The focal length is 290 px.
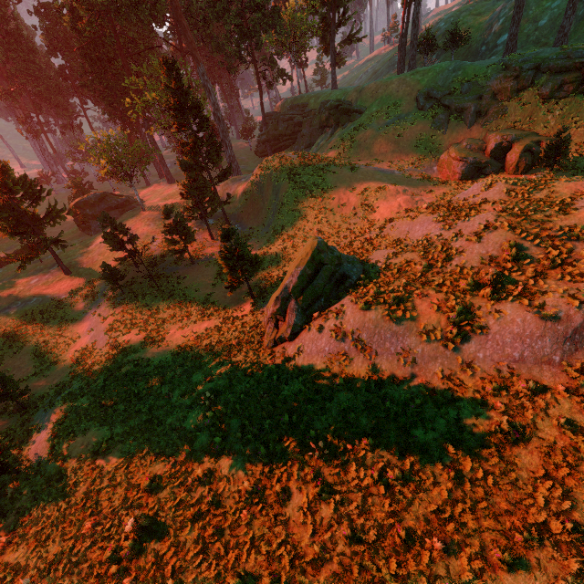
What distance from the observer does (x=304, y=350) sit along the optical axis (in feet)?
44.5

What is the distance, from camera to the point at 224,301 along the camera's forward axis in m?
23.5

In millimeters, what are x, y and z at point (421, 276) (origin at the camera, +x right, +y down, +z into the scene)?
(5697, -664, 12883)

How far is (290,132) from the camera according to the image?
45.2 meters

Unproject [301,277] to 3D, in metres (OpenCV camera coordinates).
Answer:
(0.46, -0.67, 13.92)

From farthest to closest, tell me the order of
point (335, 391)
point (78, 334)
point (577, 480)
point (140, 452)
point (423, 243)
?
point (78, 334) → point (423, 243) → point (140, 452) → point (335, 391) → point (577, 480)

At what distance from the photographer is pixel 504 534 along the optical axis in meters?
6.30

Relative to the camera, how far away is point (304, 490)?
8.62m

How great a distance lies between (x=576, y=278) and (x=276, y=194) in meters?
27.1

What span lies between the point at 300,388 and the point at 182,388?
7241mm

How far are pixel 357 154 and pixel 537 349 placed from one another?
29.4m

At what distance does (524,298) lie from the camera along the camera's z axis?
376 inches

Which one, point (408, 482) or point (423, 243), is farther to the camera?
point (423, 243)

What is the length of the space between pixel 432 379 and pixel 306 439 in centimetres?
477

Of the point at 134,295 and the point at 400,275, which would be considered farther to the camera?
the point at 134,295

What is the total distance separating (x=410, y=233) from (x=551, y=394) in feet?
40.4

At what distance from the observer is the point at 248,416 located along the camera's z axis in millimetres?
11672

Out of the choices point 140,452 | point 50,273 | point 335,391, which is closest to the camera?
point 335,391

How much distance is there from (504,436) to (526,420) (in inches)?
28.7

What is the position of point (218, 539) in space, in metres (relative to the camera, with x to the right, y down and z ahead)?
(-2.18, 7.34, 8.65)

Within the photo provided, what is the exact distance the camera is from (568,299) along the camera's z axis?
28.9 ft

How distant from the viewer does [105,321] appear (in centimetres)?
2534

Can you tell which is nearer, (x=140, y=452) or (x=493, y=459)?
(x=493, y=459)
